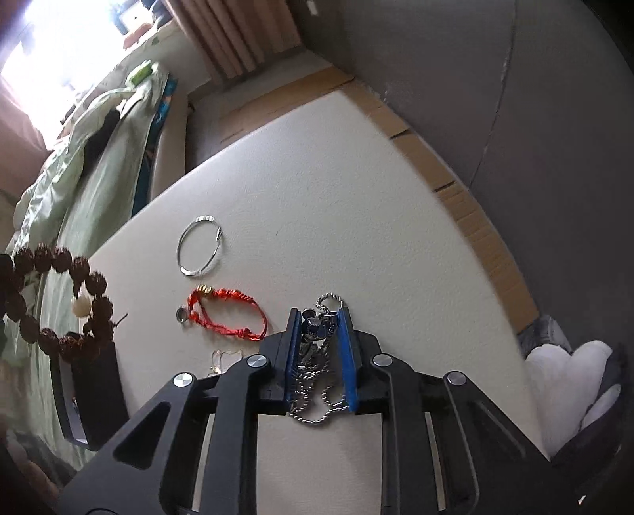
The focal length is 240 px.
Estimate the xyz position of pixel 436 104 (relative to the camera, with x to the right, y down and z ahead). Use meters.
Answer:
(0.325, -0.409, 0.519)

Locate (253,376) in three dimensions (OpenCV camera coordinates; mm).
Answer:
(-20, 39, 69)

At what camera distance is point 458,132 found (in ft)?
1.643

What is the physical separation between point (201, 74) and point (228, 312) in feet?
5.590

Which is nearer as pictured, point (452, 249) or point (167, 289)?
point (452, 249)

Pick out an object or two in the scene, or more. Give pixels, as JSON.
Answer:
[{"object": "silver bangle", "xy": [200, 246]}, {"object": "silver ball-chain necklace", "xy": [317, 396]}, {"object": "red cord bracelet", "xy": [226, 313]}]

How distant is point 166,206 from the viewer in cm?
22.2

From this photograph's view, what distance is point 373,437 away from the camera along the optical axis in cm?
10.3

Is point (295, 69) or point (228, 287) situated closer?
point (228, 287)

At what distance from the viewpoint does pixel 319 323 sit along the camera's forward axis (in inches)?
4.73

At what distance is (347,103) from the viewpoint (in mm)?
197

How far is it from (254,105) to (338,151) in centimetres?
113.4

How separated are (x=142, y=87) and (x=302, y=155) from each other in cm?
108.2

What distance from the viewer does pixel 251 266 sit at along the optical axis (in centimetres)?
16.5

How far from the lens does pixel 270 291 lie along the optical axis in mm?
154

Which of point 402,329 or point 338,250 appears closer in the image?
point 402,329

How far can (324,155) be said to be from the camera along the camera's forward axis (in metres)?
0.181

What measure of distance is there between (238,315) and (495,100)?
1.842 feet
